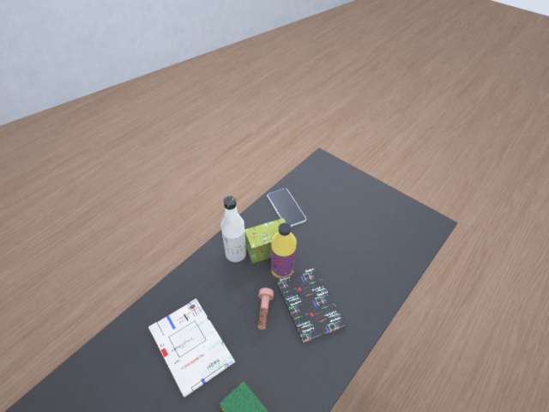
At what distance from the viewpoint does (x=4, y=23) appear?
221.3 cm

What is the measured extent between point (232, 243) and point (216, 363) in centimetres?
29.3

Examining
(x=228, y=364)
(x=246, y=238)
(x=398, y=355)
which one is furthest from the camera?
(x=398, y=355)

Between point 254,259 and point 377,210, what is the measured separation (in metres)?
0.43

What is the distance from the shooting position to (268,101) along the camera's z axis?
275.7cm

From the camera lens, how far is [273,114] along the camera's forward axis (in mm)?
2655

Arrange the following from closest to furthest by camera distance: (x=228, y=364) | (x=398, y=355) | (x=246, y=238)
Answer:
(x=228, y=364)
(x=246, y=238)
(x=398, y=355)

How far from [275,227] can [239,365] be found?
36.3 centimetres

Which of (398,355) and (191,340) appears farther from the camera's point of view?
(398,355)

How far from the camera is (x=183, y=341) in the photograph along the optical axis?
0.90m

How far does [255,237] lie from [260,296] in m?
0.16

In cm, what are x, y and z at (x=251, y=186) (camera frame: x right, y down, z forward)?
(-13.4, -11.4, 219.7)

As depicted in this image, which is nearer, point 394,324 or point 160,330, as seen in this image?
point 160,330

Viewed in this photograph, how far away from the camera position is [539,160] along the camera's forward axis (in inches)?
93.81

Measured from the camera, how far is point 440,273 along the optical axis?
1836 mm

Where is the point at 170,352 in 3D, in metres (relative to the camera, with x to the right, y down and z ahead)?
(-0.247, 0.346, 0.880)

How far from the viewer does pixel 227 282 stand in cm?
101.1

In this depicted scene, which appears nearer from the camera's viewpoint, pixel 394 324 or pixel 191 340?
pixel 191 340

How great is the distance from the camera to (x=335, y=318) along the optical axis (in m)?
0.94

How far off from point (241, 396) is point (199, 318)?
0.22 meters

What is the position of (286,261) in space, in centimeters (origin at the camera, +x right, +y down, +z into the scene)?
(3.2, 14.2, 95.3)

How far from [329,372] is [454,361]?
0.97 m

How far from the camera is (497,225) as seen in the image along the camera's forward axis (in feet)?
6.68
